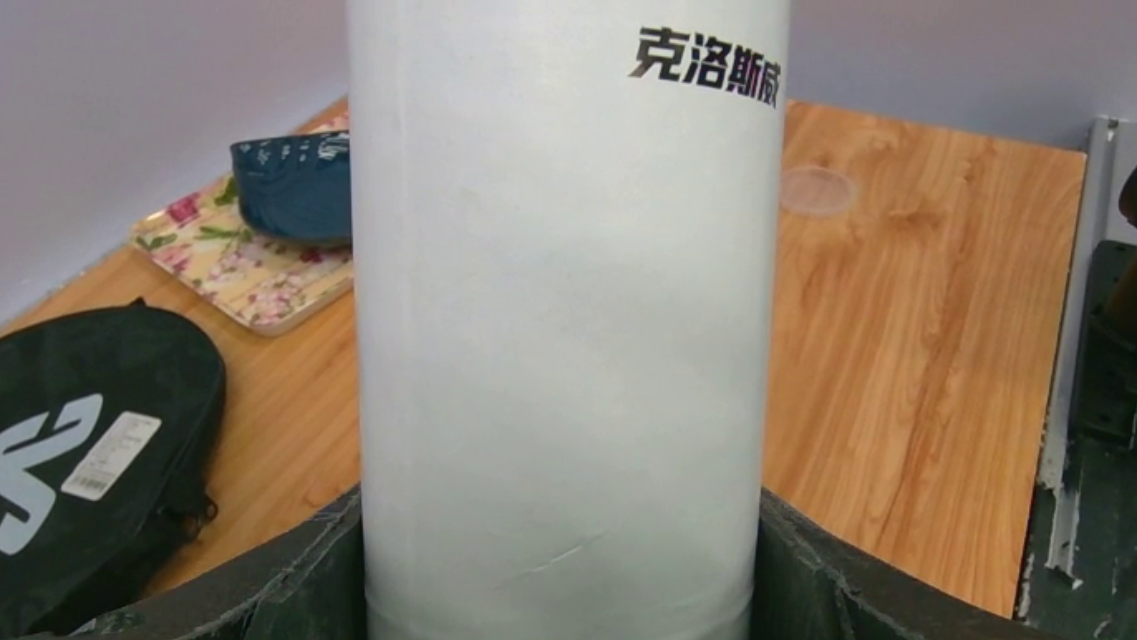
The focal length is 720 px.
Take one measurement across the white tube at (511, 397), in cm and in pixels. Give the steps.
True size ≈ 5.4 cm
Opposite edges: (362, 397), (763, 397)
Size in pixels = 763 - 362 = 401 px
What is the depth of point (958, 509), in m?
0.396
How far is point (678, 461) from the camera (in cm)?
9.0
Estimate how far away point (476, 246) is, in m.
0.082
